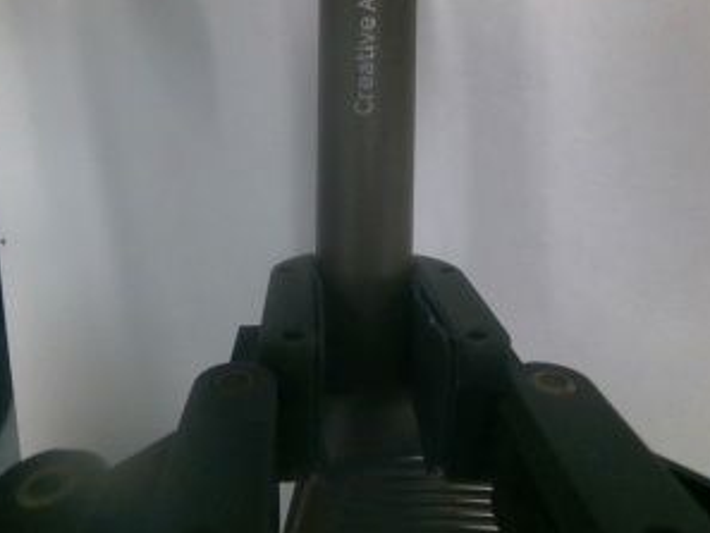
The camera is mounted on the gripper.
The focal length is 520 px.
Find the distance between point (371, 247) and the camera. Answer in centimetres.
8.0 cm.
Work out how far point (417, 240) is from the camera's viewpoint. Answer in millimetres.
161 mm.
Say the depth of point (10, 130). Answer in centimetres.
16.3 cm.
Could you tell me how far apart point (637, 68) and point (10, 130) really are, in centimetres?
19.6 cm.
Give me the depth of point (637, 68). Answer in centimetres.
15.7 cm.
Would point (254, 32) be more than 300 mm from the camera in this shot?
No.
